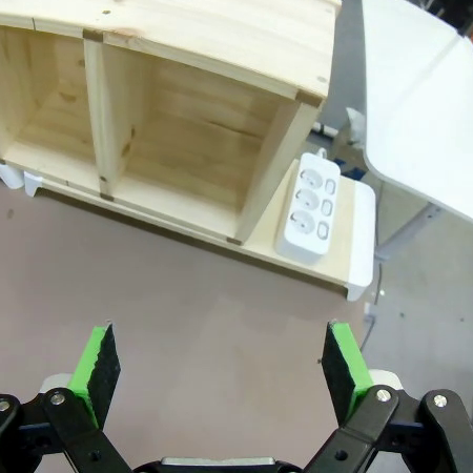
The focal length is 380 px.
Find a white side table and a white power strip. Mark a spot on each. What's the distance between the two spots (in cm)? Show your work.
White side table: pixel (441, 126), depth ≈ 90.7 cm
White power strip: pixel (308, 208), depth ≈ 54.1 cm
Difference in the image plane ≈ 56.8 cm
Depth difference = 90.7 − 54.1 = 36.6 cm
Straight-line distance = √(difference in the image plane² + depth difference²) = √(56.8² + 36.6²) = 67.6 cm
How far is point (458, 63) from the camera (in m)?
1.169
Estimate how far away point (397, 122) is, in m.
0.862
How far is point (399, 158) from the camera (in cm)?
79.3
